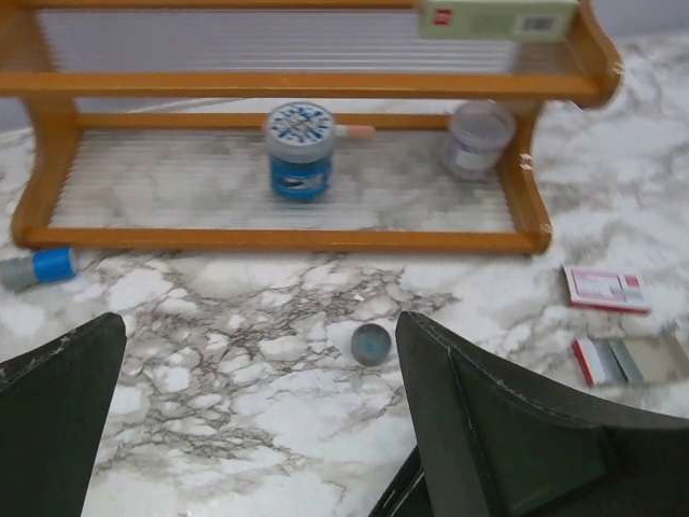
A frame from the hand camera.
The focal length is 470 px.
my fingertips and the red-and-white box @ column 605, row 290, less than 76 centimeters apart? -> yes
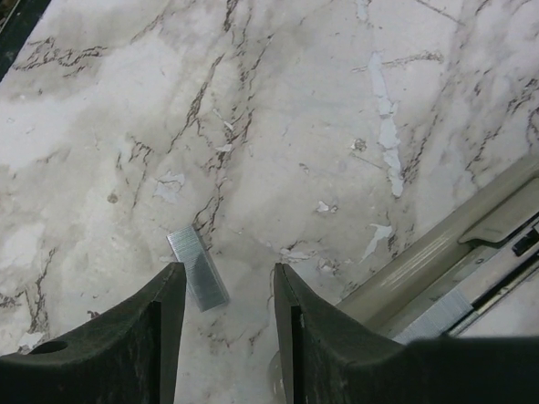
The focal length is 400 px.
my fingertips and the silvery staple strip @ column 206, row 287, less than 6.5 centimeters apart? -> yes
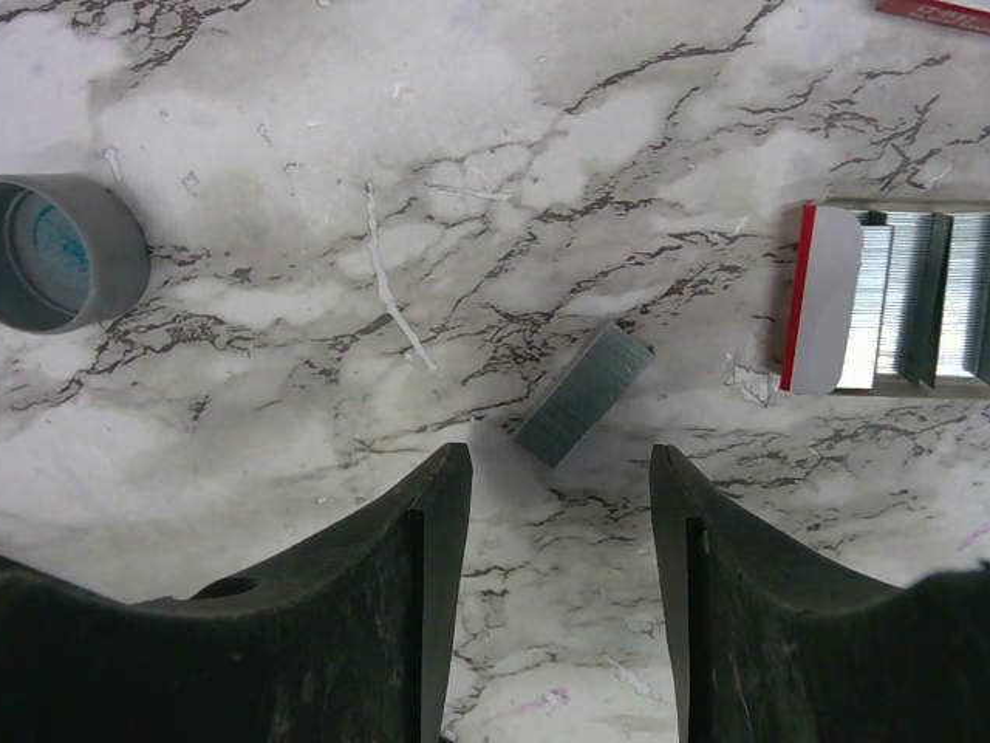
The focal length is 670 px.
my fingertips and the grey bottle cap @ column 48, row 259, less than 20 centimeters apart? -> yes
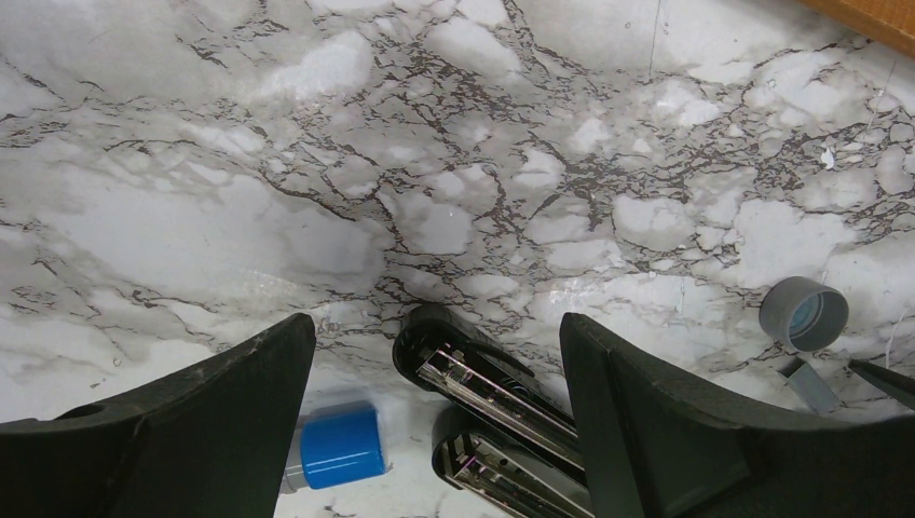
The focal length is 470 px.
my fingertips and the small blue cap @ column 341, row 441, less than 20 centimeters apart? -> yes
